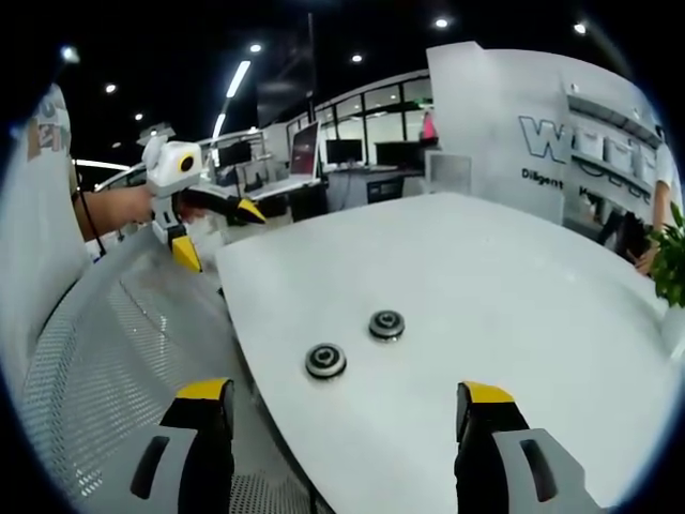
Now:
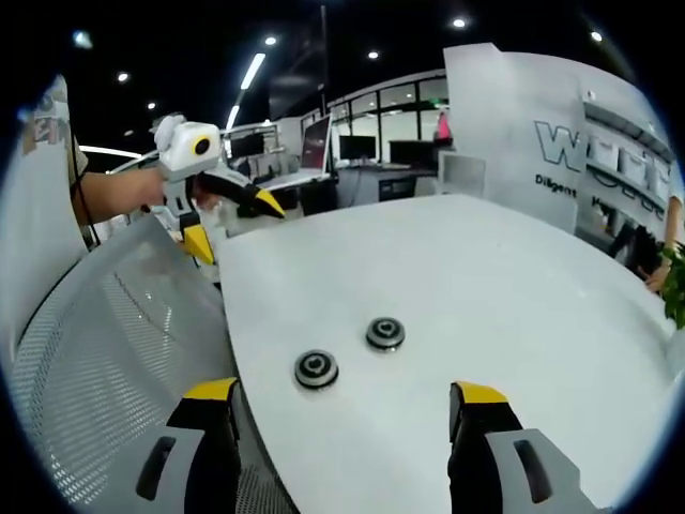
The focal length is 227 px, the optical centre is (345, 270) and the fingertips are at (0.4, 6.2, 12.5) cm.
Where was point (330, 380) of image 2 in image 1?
[339, 370]
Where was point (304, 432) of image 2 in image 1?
[319, 420]
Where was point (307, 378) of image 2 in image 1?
[318, 369]
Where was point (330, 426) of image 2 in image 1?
[343, 413]
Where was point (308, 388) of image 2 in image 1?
[319, 378]
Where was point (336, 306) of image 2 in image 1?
[337, 303]
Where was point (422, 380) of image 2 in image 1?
[424, 371]
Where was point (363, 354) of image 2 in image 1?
[367, 345]
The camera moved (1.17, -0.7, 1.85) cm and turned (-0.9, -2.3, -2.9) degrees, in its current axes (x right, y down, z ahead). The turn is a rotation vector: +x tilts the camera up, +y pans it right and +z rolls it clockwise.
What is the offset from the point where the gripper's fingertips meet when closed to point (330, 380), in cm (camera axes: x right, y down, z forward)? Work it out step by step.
In image 1: (339, 370)
Lens distortion: too large to triangulate
Depth ~ 19.8 cm
Right of the camera ~ -1.4 cm
Down from the camera ~ 10.5 cm
Offset = (right, down, depth) - fingertips = (-1.4, 10.5, 19.8) - (0.4, 6.2, 12.5) = (-1.8, 4.3, 7.3) cm
Is that point where the fingertips would close? no
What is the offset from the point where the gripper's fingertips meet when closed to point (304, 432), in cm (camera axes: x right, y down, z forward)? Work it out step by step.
In image 1: (319, 420)
Lens distortion: too large to triangulate
Depth ~ 16.1 cm
Right of the camera ~ -3.6 cm
Down from the camera ~ 14.2 cm
Offset = (right, down, depth) - fingertips = (-3.6, 14.2, 16.1) - (0.4, 6.2, 12.5) = (-4.0, 8.0, 3.6) cm
Is that point where the fingertips would close? no
